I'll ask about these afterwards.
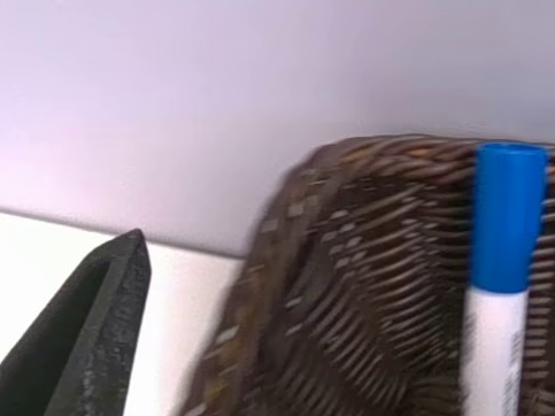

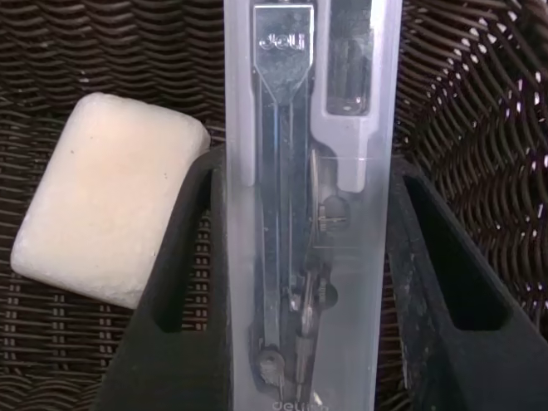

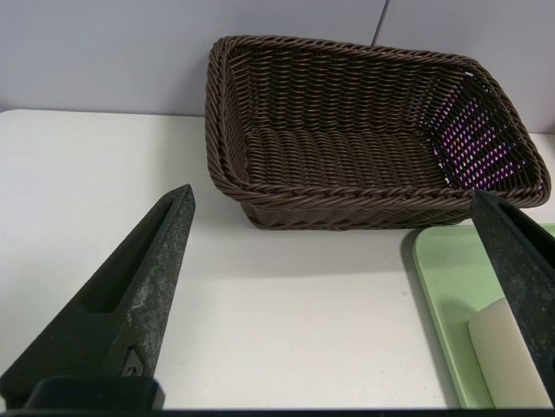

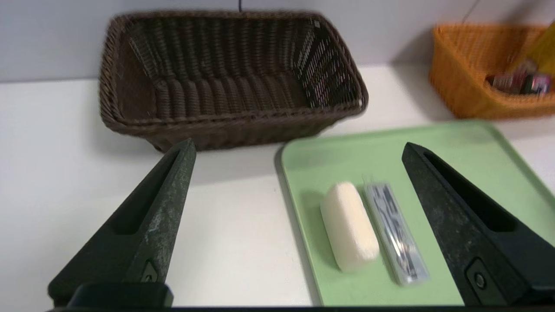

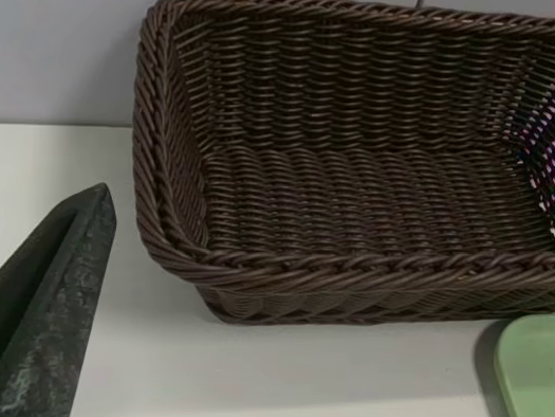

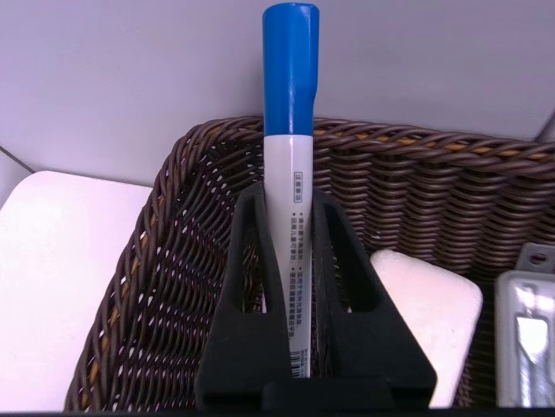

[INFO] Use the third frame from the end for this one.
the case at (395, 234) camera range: 33 cm
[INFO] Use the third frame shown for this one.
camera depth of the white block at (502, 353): 28 cm
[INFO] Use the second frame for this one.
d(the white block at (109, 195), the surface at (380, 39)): 14 cm
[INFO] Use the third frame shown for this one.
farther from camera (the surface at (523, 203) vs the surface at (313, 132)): the surface at (313, 132)
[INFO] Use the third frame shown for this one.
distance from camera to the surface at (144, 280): 8 cm
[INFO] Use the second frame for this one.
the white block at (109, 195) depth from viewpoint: 22 cm
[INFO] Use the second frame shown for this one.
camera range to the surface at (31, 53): 23 cm
